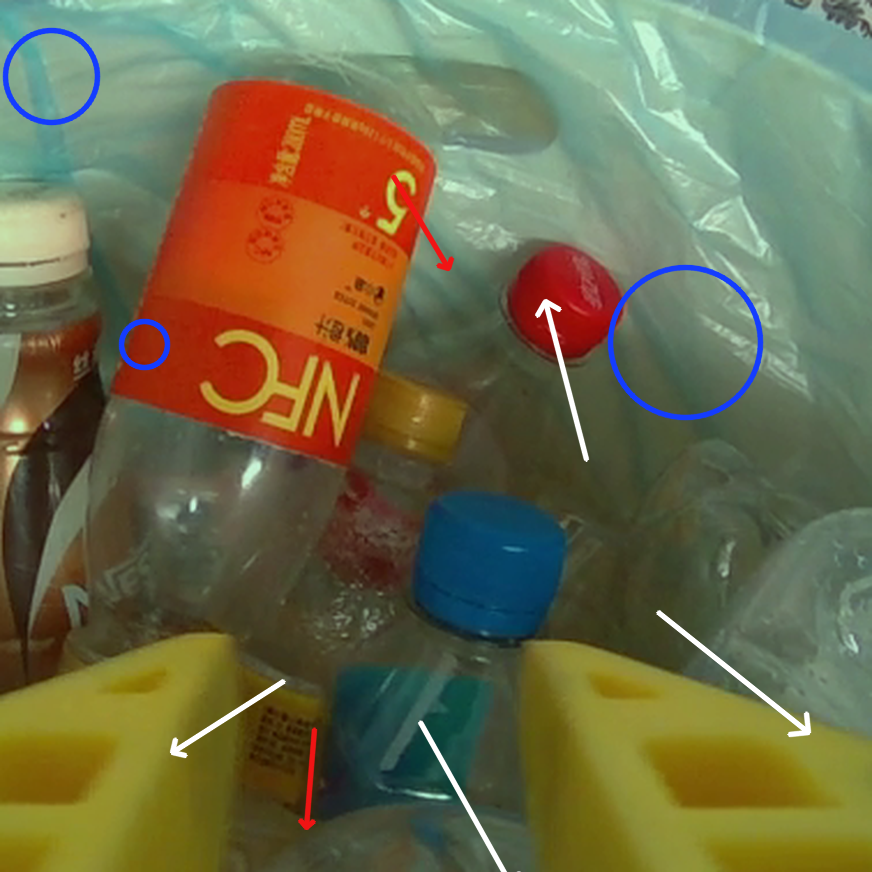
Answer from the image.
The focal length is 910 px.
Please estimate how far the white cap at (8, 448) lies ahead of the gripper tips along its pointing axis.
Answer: approx. 10.8 cm
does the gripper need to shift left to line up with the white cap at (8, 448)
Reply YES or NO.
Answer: YES
